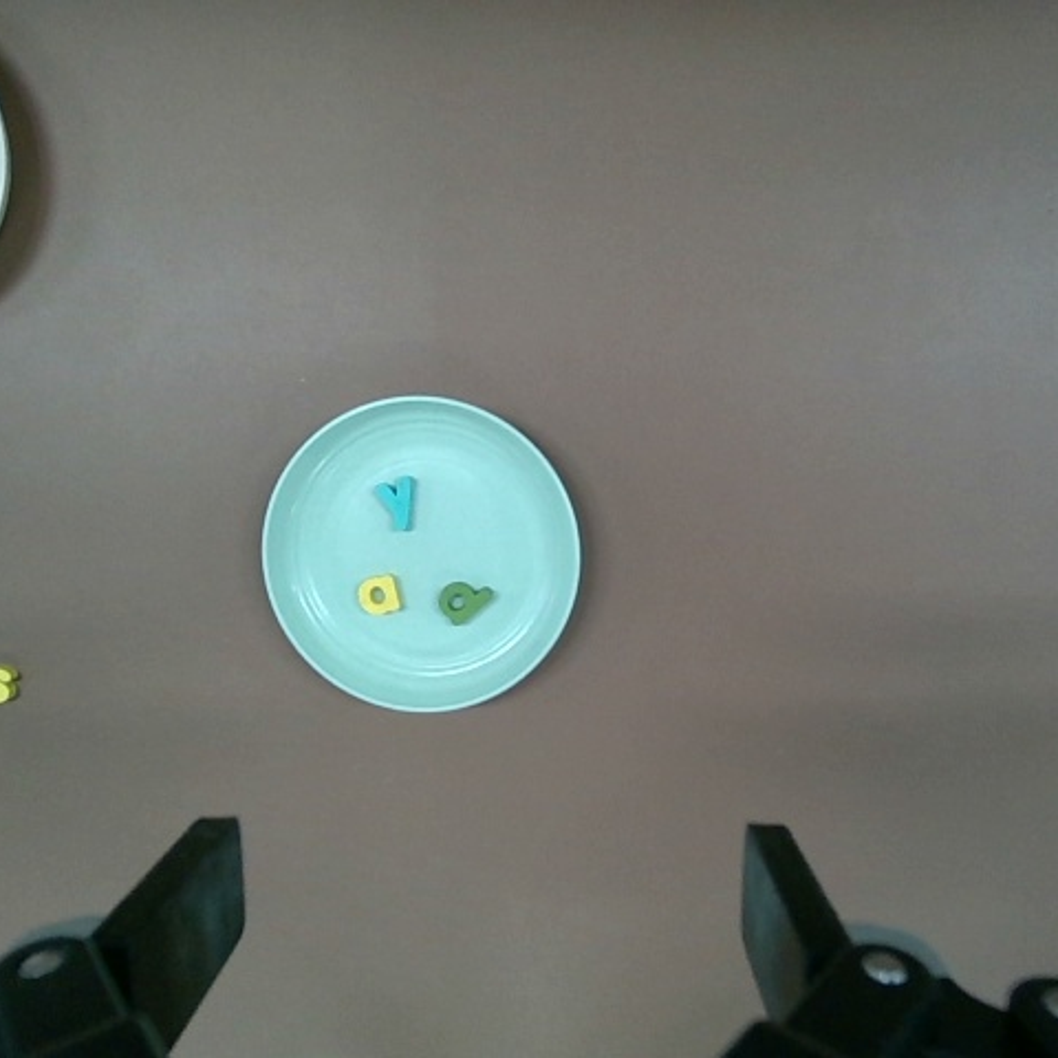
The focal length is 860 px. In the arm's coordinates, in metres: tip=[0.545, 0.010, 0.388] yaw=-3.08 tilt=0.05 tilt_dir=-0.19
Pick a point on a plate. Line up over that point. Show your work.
Plate: at (490, 512)
Where the gripper would land: (560, 565)
Gap right in the picture ≈ -0.045 m
Gap up in the picture ≈ 0.032 m
Picture right, in the arm's axes = (cos(yaw), sin(yaw)) = (cos(-3.08), sin(-3.08)) = (-0.998, -0.062)
Picture up, in the arm's axes = (-sin(yaw), cos(yaw)) = (0.062, -0.998)
Move = gap right × picture right + gap up × picture up = -0.045 × (-0.998, -0.062) + 0.032 × (0.062, -0.998) = (0.047, -0.029) m
New position = tip + move = (0.545, 0.010) + (0.047, -0.029) = (0.592, -0.019) m
Distance to move = √(0.047² + (-0.029)²) = 0.055 m
Already lined up (within 0.02 m)? 0.055 ≥ 0.02, so no
